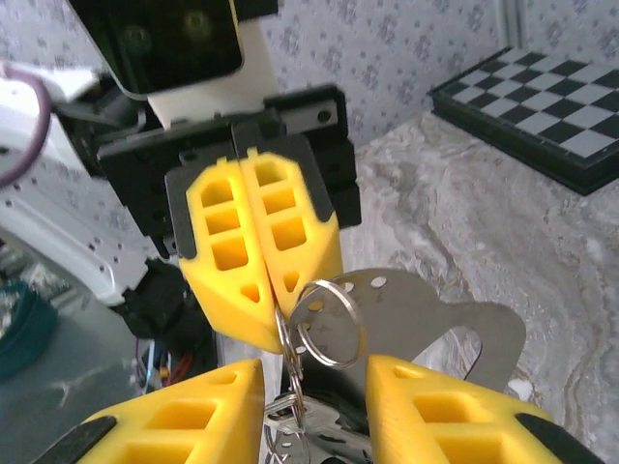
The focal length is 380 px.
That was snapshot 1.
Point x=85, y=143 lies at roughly 9.8 inches from the camera.
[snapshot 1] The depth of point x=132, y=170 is 5.7 inches.
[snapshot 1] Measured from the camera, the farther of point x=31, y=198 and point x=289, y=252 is point x=31, y=198.
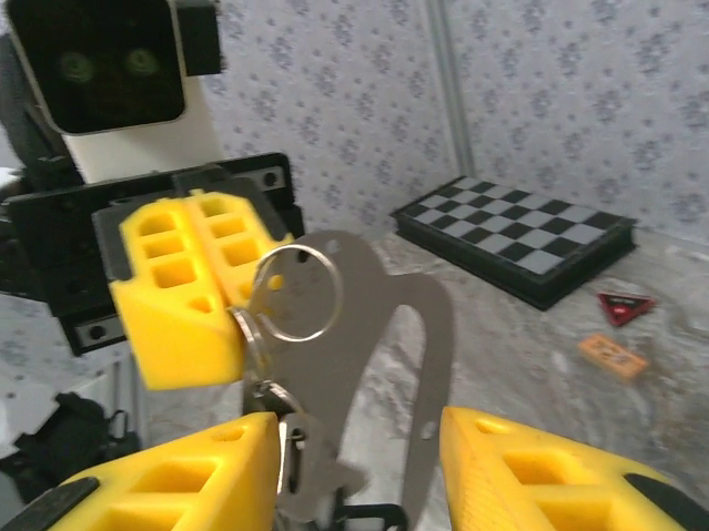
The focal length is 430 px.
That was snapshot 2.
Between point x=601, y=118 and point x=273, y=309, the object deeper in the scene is point x=601, y=118.
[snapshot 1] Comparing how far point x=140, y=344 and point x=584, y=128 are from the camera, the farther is point x=140, y=344.
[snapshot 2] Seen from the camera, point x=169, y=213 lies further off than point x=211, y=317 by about 1.1 inches.
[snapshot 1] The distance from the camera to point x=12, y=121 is 10.4 inches.
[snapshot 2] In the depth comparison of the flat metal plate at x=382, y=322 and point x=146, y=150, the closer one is the flat metal plate at x=382, y=322.
